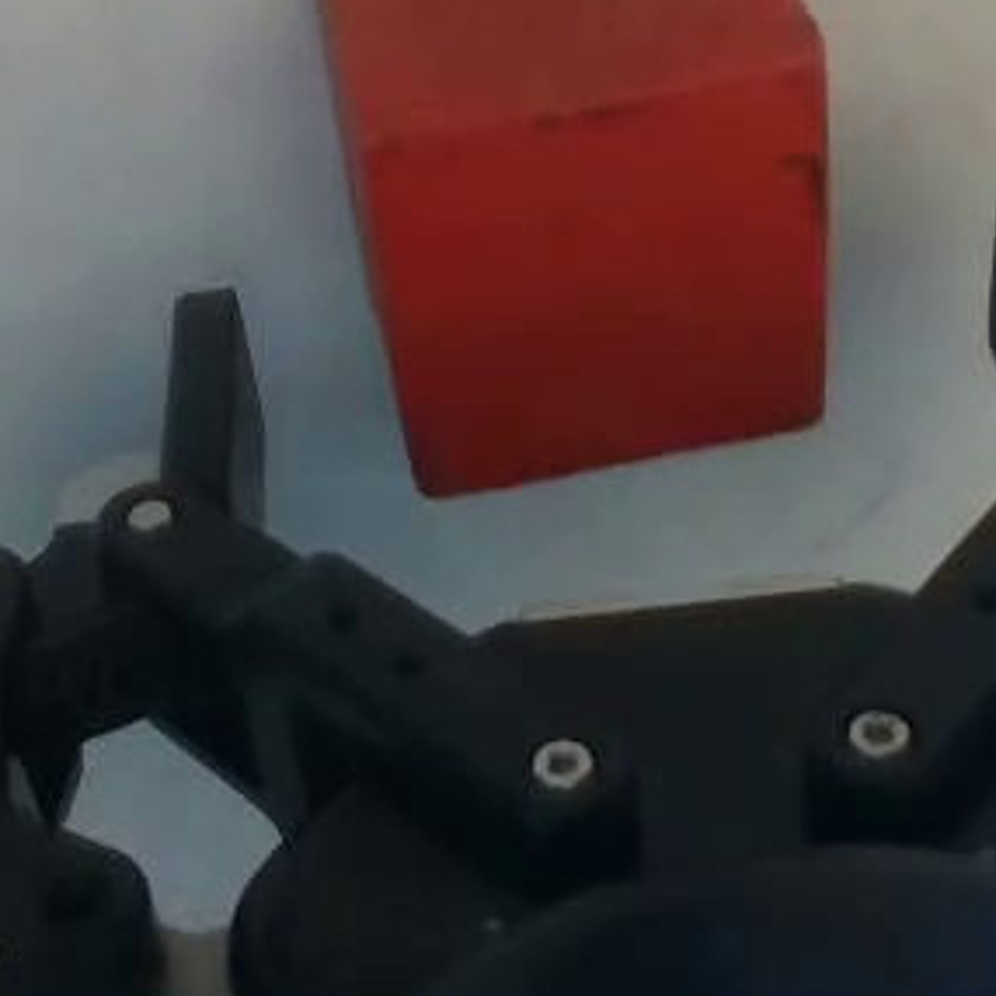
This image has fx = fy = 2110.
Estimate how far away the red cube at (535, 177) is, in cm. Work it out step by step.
Actual span ≈ 4.8 cm
Edge pixels: (360, 212), (822, 122)
Span in the image = √((822 - 360)² + (212 - 122)²) = 471 px
Depth = focal length × actual span / span in the image = 2110 × 4.8 / 471 = 21.5 cm
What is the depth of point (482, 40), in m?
0.223
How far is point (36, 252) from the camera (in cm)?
27.4
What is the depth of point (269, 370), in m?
0.292
